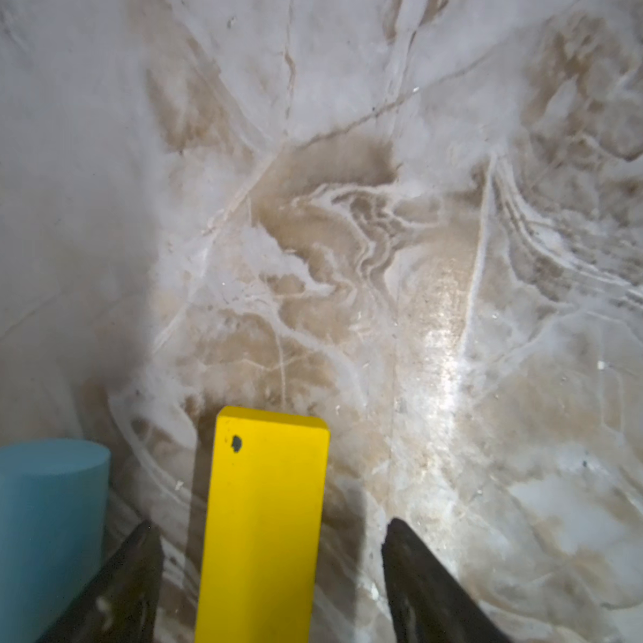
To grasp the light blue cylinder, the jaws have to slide left.
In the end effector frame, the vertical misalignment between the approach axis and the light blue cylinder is 1.2 centimeters up.
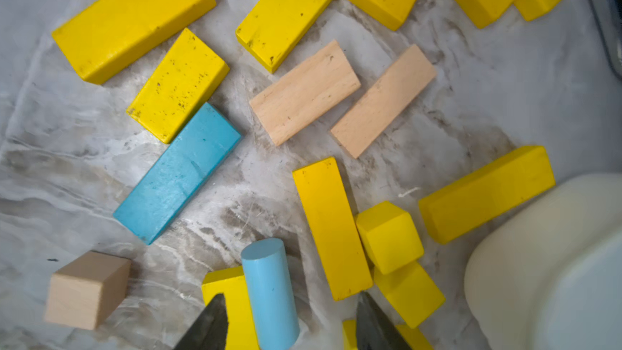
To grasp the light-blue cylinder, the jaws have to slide left.
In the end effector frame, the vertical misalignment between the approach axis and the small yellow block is 7.3 centimeters down.
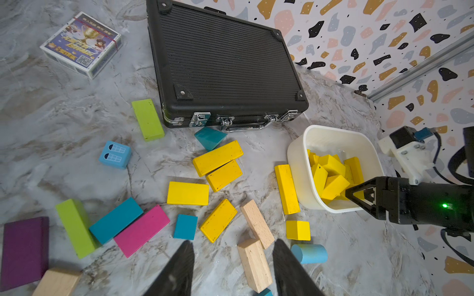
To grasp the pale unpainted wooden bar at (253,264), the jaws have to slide right.
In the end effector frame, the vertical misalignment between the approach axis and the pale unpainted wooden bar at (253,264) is 15.6 centimeters down.
